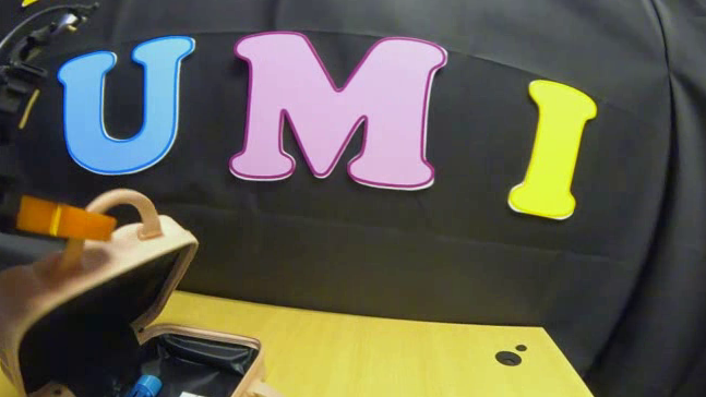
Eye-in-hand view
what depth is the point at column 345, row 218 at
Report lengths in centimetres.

64.3 cm

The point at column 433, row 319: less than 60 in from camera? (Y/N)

Y

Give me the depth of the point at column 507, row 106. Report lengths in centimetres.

58.1 cm

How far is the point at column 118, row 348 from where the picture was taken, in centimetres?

40.1 cm

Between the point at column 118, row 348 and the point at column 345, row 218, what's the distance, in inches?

18.6 in

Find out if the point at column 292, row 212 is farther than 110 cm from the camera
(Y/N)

N

